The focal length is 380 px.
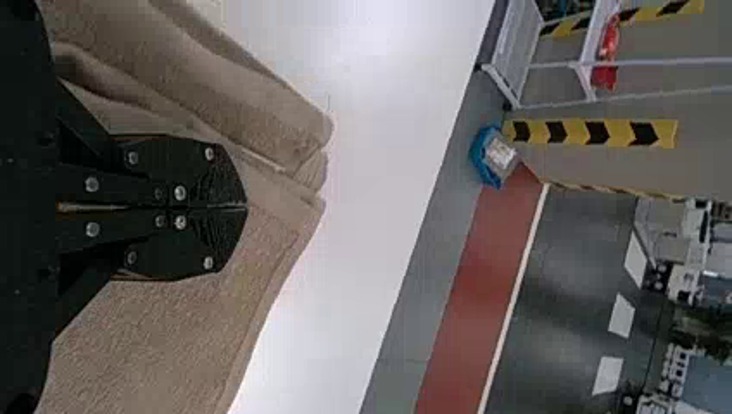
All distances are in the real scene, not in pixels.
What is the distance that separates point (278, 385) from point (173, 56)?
9.66 inches

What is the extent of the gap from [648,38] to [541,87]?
506 mm

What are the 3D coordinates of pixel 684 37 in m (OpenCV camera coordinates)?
(1.435, -0.773, 1.707)

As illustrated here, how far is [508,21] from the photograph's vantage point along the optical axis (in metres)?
1.911

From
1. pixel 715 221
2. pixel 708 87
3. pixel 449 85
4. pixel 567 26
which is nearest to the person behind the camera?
pixel 449 85

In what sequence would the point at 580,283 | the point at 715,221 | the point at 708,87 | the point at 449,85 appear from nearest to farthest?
the point at 449,85 < the point at 708,87 < the point at 580,283 < the point at 715,221

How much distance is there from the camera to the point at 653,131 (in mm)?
1662

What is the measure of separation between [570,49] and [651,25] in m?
0.358

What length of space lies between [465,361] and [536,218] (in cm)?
118.2

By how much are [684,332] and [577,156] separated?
1213.5 centimetres

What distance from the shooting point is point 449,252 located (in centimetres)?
197.8

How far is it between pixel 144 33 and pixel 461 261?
6.695 ft

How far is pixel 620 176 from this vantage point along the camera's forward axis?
7.072 feet

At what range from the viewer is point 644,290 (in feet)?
23.272

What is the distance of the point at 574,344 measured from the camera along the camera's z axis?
412.5 cm

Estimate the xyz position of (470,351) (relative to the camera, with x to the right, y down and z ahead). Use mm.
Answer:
(615, 908, 2325)

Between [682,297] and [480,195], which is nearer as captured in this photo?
[480,195]

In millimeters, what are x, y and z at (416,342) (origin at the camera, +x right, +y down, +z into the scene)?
(229, 692, 1888)

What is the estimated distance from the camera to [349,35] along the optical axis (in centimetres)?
29.3

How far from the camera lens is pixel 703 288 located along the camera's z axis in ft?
31.401

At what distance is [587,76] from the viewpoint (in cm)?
166.3

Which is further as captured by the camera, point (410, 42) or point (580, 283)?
point (580, 283)

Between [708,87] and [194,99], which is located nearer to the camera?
[194,99]
